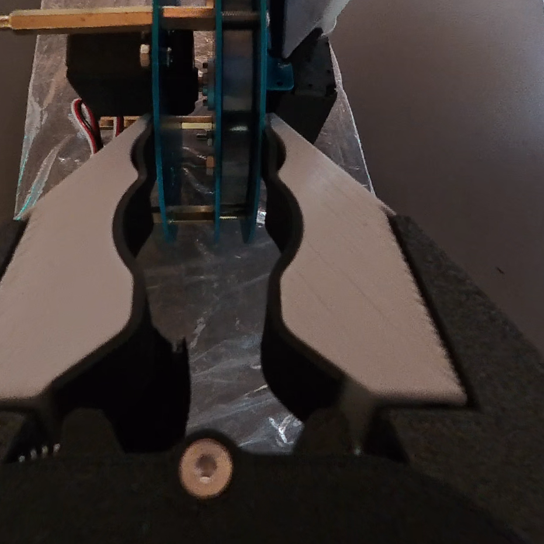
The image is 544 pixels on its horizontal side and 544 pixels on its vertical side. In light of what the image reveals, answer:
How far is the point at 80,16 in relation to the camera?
4.37 inches

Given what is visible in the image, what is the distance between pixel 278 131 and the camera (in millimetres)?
120

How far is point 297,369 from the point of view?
7.7 centimetres

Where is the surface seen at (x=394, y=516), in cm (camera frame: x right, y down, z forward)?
(1.2, 2.3, 5.7)

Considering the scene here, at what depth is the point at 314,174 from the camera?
10.6 centimetres

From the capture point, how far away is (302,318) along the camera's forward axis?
78 millimetres

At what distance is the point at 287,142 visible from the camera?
0.378 ft

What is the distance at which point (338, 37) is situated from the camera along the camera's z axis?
27.7cm

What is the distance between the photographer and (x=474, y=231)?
0.810 ft

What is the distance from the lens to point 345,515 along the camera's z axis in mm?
56
